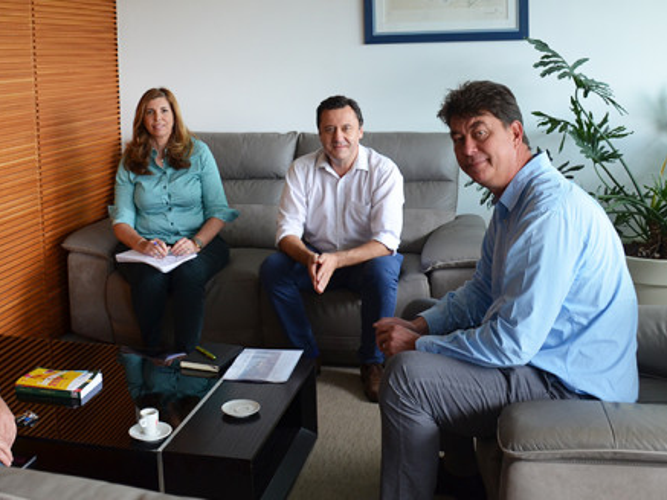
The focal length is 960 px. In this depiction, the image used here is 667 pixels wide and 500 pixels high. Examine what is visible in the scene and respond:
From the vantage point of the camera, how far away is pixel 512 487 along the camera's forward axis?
203 cm

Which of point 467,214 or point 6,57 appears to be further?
point 467,214

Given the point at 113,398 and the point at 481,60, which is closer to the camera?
the point at 113,398

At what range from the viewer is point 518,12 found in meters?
4.52

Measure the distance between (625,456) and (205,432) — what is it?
1.03m

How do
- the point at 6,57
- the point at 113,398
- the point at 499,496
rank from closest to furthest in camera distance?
1. the point at 499,496
2. the point at 113,398
3. the point at 6,57

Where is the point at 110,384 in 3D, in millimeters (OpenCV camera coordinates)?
(-659, 400, 2801)

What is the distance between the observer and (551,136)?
4.61 meters

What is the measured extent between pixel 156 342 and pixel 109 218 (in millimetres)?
1033

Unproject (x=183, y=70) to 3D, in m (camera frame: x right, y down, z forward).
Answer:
(-0.77, -0.93, 4.93)

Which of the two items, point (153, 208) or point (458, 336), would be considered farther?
point (153, 208)

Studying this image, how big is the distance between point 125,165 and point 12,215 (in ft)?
1.70

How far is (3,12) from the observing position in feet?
12.6

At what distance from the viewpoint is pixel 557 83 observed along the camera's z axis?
4.55m

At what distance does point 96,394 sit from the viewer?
8.95 feet

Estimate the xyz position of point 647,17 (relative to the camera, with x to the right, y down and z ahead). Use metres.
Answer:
(1.40, -1.04, 4.44)

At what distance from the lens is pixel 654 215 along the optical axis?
4.17 meters

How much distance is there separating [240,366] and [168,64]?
247cm

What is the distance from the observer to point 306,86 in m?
4.81

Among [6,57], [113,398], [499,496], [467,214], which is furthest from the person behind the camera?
[467,214]

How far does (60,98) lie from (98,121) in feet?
1.36

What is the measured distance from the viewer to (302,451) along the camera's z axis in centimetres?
295

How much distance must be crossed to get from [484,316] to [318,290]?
39.4 inches
